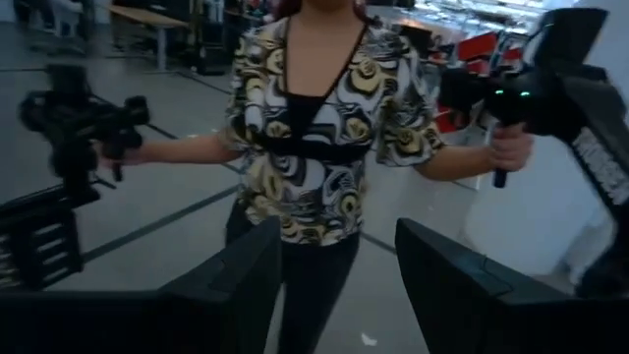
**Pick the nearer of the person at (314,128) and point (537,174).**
The person at (314,128)

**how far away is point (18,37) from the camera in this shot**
4.43 meters

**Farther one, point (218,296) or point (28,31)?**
Point (28,31)

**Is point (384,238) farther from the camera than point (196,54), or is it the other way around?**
Point (196,54)

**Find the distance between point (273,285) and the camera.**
0.09 meters

